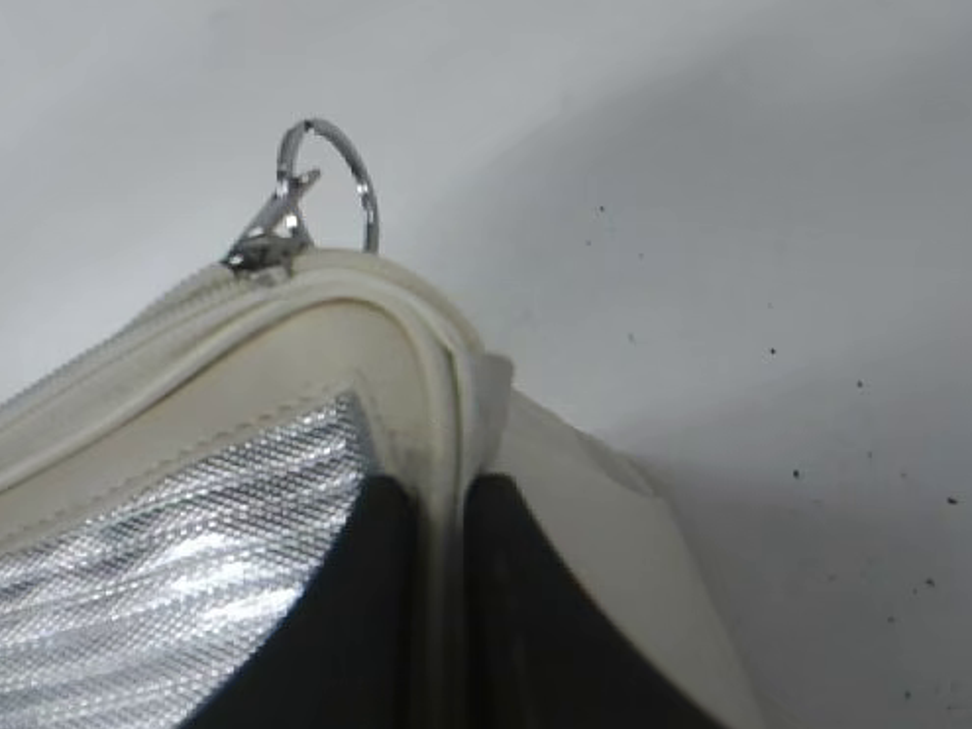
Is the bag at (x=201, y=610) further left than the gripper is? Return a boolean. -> true
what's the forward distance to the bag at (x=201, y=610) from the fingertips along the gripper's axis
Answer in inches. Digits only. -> 0.4
